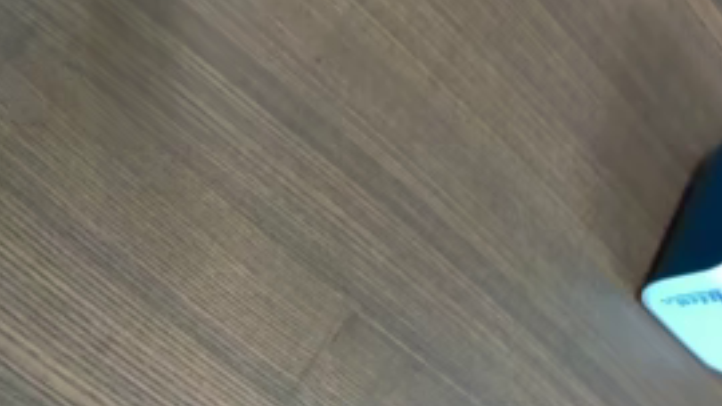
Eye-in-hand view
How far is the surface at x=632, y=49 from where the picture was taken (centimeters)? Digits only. 47
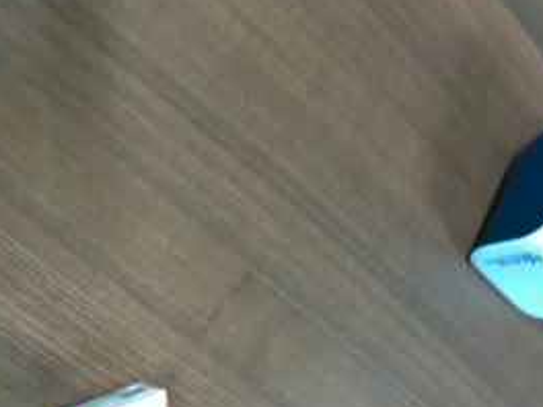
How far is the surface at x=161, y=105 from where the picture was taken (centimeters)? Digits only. 34
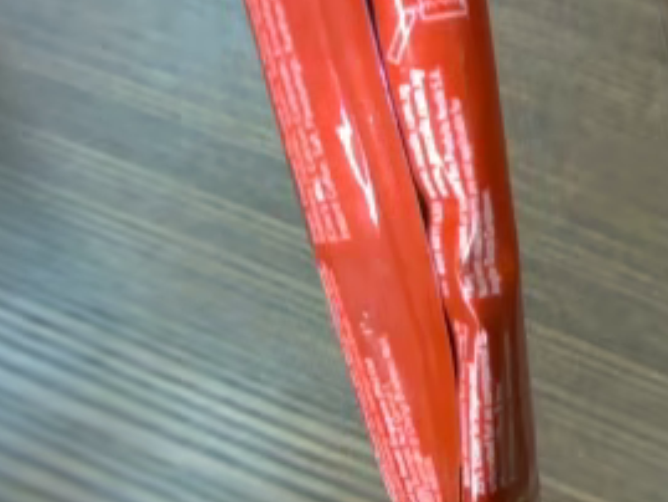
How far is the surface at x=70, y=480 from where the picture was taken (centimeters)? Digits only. 25
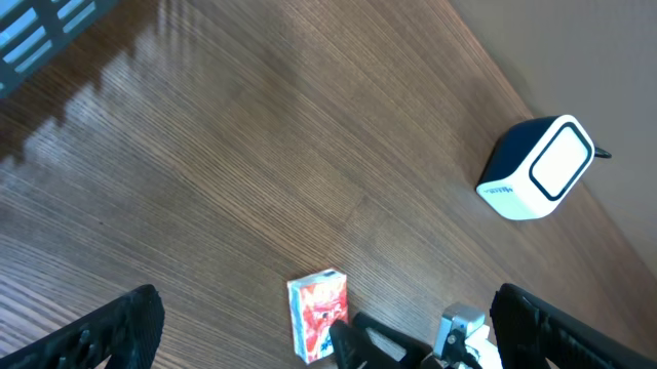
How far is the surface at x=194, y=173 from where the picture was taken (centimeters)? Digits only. 29
